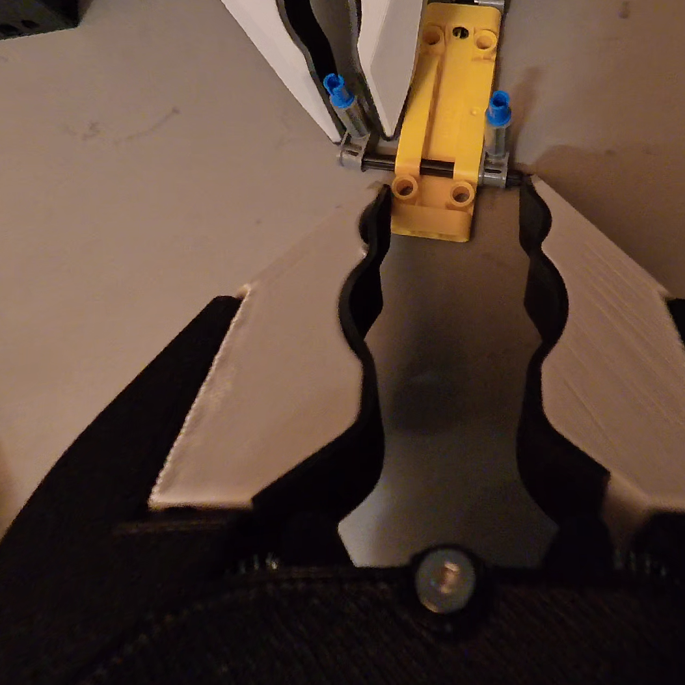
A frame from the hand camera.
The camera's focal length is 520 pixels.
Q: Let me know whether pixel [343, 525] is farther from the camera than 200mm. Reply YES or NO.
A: NO
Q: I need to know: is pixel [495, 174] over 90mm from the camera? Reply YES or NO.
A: YES
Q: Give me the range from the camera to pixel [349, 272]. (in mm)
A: The z-distance from the camera to pixel [349, 272] is 102mm.
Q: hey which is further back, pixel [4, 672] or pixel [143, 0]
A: Comparing how far pixel [4, 672] and pixel [143, 0] are from the camera, the farther is pixel [143, 0].
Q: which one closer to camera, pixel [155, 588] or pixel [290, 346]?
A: Of pixel [155, 588] and pixel [290, 346], the one in front from the camera's view is pixel [155, 588].
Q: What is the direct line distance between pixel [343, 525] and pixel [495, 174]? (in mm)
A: A string stretched from pixel [343, 525] to pixel [495, 174] would measure 102mm.
